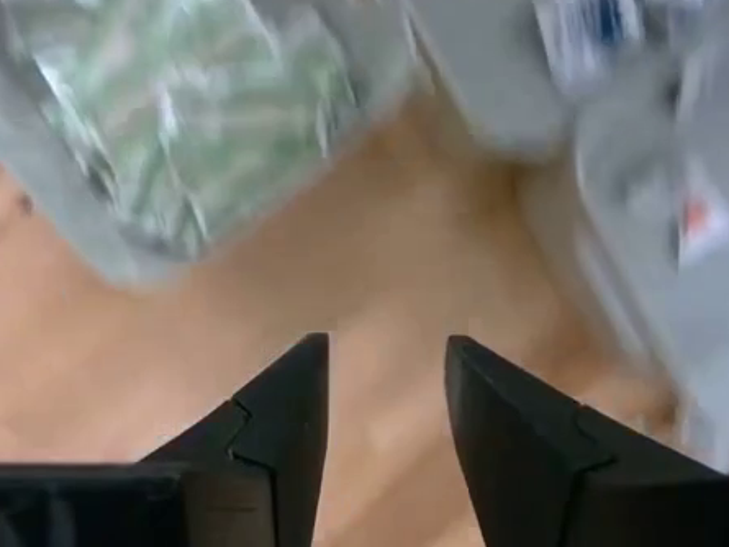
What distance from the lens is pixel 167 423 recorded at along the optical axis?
0.258 meters

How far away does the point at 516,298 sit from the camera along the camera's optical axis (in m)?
0.273

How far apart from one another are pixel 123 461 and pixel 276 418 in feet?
0.749

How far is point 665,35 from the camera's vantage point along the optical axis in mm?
257

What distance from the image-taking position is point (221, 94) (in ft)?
0.708

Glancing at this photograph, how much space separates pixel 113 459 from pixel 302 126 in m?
0.186

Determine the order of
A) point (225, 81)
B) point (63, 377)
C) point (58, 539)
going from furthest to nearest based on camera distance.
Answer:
1. point (63, 377)
2. point (225, 81)
3. point (58, 539)

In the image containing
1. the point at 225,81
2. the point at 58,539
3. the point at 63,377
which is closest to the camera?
the point at 58,539

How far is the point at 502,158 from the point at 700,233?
0.107 meters

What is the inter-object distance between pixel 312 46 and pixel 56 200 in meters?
0.121

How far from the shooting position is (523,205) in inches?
10.46

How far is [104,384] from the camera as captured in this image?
0.254 m

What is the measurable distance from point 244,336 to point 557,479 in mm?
213

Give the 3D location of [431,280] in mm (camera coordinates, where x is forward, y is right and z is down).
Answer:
(268, 33, 4)

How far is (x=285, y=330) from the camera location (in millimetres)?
262

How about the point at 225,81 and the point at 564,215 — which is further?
the point at 564,215

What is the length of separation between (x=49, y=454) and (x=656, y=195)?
0.326 m

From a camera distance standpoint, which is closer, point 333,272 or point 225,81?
point 225,81

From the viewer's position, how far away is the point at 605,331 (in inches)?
10.90

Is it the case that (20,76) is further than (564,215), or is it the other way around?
(564,215)

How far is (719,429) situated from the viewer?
0.285m

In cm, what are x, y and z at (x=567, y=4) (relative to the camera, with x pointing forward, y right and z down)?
(24.5, 9.2, -12.3)

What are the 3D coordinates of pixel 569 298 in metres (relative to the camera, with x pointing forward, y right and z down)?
(0.275, 0.104, 0.013)
